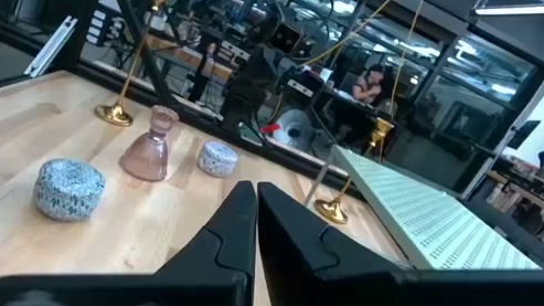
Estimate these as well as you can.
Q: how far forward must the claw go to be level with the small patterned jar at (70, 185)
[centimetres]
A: 20.1
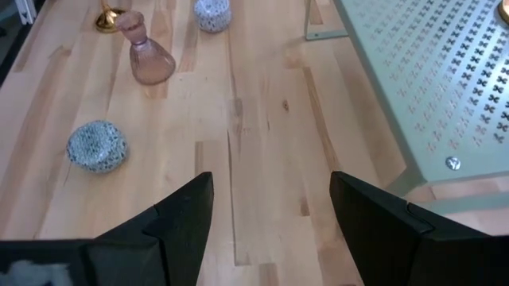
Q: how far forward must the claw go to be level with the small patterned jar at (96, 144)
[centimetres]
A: 18.8
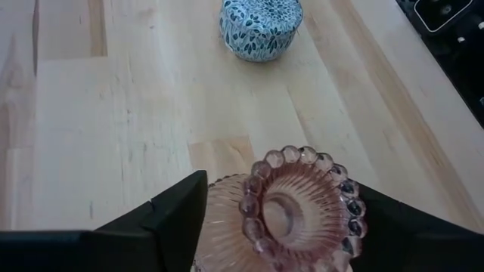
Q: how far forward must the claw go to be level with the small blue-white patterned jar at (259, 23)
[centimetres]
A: 9.0
